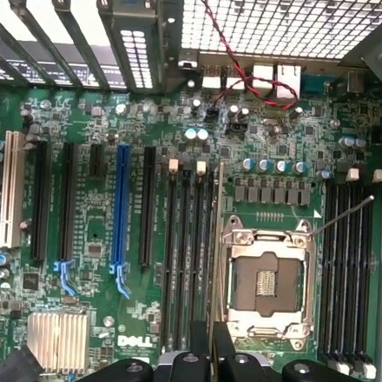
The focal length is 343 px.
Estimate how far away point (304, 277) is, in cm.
26.7
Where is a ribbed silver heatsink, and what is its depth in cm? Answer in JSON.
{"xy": [58, 340], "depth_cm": 25.8}
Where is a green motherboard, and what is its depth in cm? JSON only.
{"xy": [97, 225], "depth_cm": 26.7}
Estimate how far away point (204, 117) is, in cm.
27.2
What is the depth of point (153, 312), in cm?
26.7
